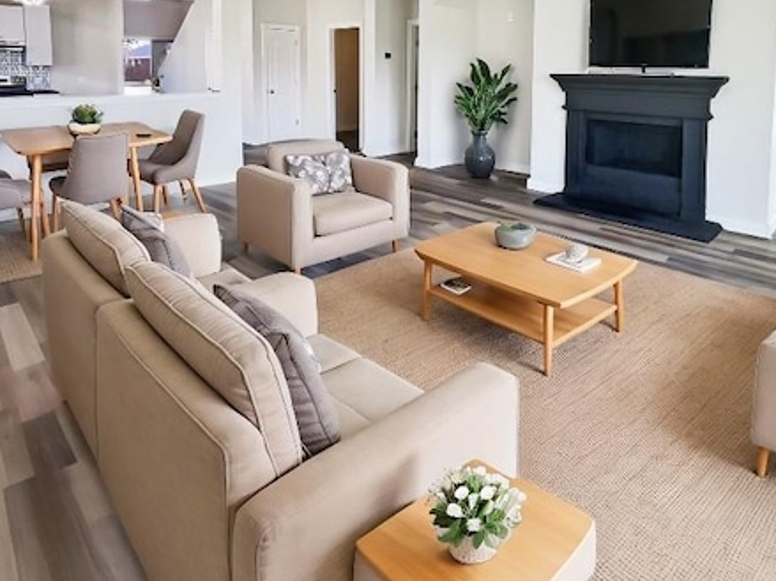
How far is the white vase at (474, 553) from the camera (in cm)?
126.0
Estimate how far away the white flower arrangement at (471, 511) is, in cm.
124.4
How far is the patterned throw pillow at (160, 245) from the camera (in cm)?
234.6
